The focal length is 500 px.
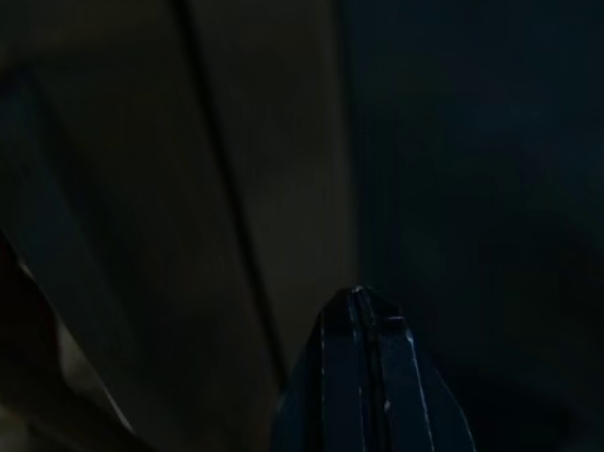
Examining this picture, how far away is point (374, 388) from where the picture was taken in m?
0.074

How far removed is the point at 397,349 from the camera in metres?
0.080

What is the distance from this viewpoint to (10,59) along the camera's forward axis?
356mm

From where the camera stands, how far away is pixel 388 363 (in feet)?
0.256

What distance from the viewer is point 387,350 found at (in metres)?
0.080

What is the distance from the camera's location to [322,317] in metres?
0.091

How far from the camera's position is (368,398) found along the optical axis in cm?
7.3

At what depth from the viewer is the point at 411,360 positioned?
0.257 feet

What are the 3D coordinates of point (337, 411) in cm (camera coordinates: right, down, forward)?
(0.5, 2.7, 7.2)

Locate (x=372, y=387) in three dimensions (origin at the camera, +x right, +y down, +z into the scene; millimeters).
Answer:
(11, 24, 75)

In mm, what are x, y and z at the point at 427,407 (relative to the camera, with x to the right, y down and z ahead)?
(18, 26, 71)

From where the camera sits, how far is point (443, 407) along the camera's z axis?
0.235 feet
